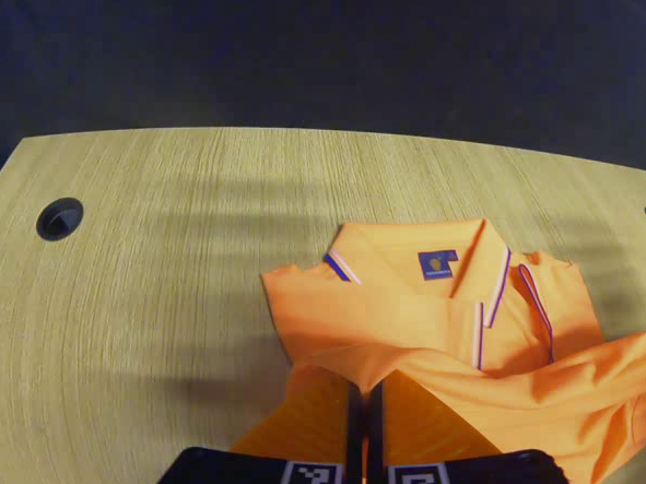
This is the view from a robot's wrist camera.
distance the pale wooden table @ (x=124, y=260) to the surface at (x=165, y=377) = 12 centimeters.
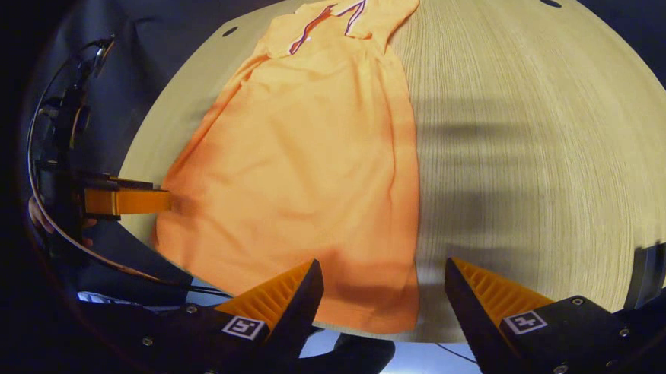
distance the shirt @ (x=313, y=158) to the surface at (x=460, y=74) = 18 centimeters.
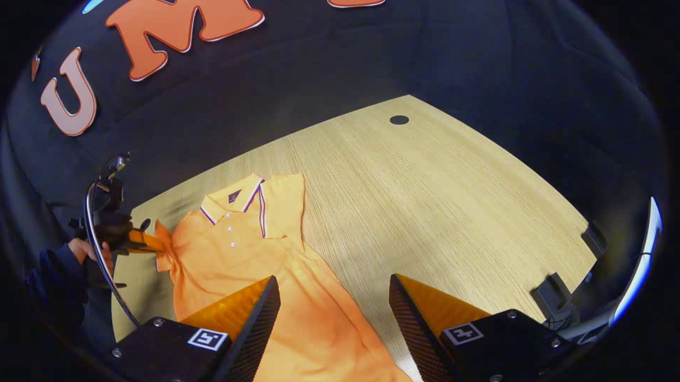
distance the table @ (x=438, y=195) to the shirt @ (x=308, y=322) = 30 centimeters.
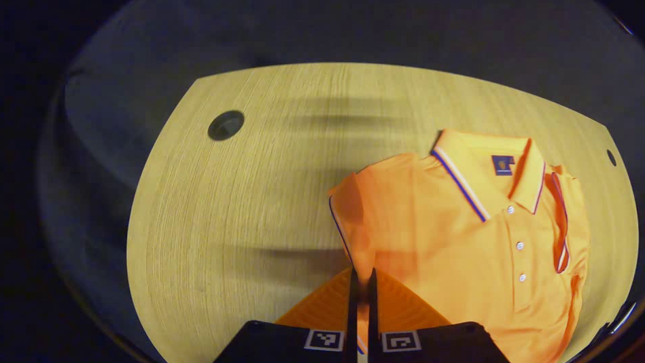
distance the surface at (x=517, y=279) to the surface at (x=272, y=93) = 41 centimeters.
